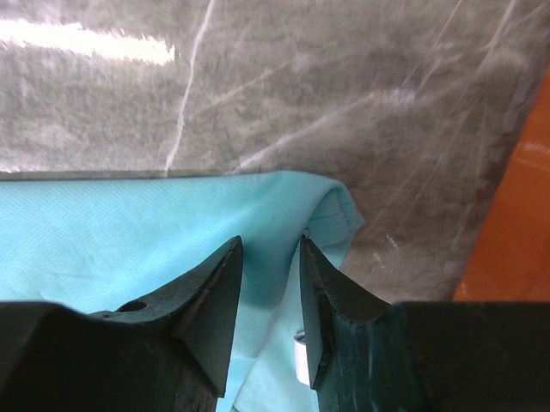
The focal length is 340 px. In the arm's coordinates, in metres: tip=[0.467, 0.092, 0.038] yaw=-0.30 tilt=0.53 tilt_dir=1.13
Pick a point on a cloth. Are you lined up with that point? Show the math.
Cloth: pixel (88, 245)
Spot straight below the gripper: (268, 234)
Gap right in the image: about -0.087 m
Gap up in the image: about -0.006 m
Image right, in the arm's axes = (cos(yaw), sin(yaw)) = (cos(-0.30), sin(-0.30)) = (0.955, -0.296)
Image up, in the arm's axes = (-sin(yaw), cos(yaw)) = (0.296, 0.955)
Move = gap right * image right + gap up * image up = -0.087 * (0.955, -0.296) + (-0.006) * (0.296, 0.955) = (-0.085, 0.020) m
New position = tip + move = (0.467, 0.092) + (-0.085, 0.020) = (0.382, 0.112) m
Length of the move = sqrt((-0.085)^2 + 0.020^2) = 0.087 m
Lined up (within 0.02 m)? 0.087 >= 0.02, so no
